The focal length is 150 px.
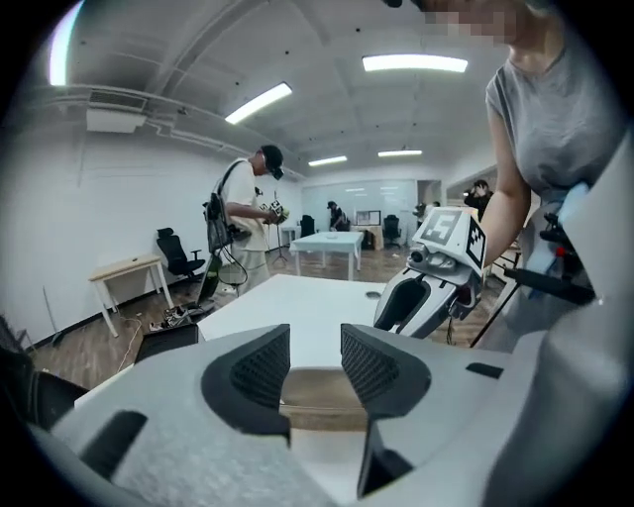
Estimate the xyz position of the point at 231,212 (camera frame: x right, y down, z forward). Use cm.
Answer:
(-50.9, -23.5, 79.7)

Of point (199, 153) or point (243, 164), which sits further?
point (199, 153)

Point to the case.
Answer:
[319, 395]

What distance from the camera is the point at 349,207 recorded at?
16.971 feet

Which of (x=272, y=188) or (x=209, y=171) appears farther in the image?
(x=272, y=188)

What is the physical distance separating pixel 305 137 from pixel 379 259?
396.1 centimetres

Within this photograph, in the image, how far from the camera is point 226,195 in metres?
0.84

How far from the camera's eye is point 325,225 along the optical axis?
5.54m

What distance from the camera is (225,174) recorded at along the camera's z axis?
854 millimetres

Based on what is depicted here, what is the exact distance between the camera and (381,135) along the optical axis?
355.8cm

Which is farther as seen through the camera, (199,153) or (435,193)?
(435,193)

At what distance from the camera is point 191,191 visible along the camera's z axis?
91.84 inches

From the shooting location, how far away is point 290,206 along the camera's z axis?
5279 mm

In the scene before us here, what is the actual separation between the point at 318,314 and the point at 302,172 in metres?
5.89

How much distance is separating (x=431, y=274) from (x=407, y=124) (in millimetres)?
4845

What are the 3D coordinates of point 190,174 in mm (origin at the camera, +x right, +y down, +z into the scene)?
(-2519, -1538, 2245)

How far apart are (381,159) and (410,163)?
39.40 inches

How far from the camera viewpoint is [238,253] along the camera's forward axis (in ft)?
3.15
